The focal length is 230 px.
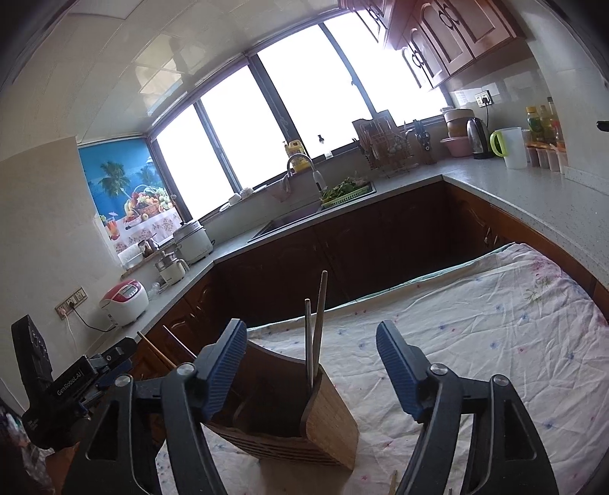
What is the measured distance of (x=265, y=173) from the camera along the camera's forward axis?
189.6 cm

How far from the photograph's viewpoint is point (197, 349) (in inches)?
44.07

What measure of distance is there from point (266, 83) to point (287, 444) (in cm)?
214.5

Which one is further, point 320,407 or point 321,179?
point 321,179

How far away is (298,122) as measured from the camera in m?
1.635

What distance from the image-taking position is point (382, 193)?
41.65 inches

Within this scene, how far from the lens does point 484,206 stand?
1.981 feet

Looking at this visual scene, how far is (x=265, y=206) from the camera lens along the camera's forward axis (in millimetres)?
1792

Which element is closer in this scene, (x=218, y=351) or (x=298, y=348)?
(x=218, y=351)

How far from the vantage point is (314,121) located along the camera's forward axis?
1605 millimetres

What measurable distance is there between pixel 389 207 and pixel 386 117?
2.307ft

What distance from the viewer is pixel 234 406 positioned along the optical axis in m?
0.229

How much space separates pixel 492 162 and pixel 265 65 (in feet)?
6.011

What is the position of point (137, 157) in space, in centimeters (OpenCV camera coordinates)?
(-168.6, -101.7, 166.7)

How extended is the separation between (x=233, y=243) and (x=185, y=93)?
160.6 cm

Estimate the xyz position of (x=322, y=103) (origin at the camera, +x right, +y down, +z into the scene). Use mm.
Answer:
(105, -1230, 1527)

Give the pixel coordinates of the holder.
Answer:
(301, 419)

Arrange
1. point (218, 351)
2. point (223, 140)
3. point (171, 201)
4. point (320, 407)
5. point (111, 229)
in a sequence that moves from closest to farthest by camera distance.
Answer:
1. point (218, 351)
2. point (320, 407)
3. point (111, 229)
4. point (223, 140)
5. point (171, 201)
